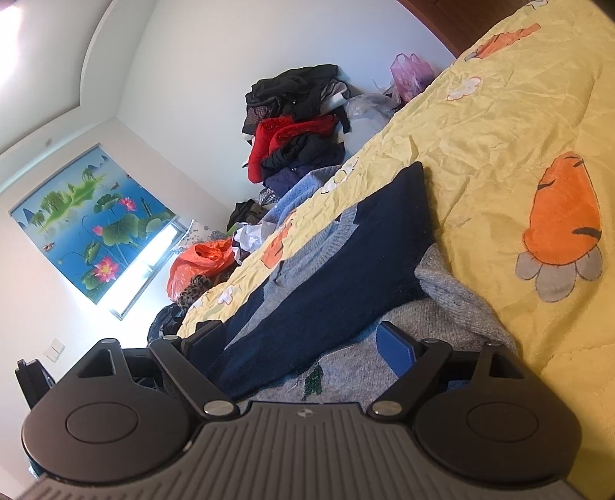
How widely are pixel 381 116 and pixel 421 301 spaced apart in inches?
68.35

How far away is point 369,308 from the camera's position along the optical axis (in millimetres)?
185

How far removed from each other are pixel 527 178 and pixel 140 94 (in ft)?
11.45

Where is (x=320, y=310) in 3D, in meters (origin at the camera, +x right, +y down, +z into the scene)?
(0.014, 0.044, 0.235)

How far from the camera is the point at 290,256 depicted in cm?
44.6

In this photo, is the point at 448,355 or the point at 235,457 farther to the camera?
the point at 448,355

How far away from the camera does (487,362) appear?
0.07 meters

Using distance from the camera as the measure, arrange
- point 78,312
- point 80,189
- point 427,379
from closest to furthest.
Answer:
point 427,379, point 78,312, point 80,189

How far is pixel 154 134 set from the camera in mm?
2724

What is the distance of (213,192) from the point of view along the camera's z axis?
3062 millimetres

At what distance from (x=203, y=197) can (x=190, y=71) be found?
1401 mm

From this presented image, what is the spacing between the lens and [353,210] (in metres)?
0.33

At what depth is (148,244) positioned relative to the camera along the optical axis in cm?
240.4

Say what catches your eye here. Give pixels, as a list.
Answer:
- sweater [346,246]

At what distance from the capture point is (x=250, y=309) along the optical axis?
1.449 feet

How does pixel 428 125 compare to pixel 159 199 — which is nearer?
pixel 428 125

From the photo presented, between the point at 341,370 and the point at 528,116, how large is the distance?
24.3cm

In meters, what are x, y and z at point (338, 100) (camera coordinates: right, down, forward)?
(0.221, -1.018, 1.655)
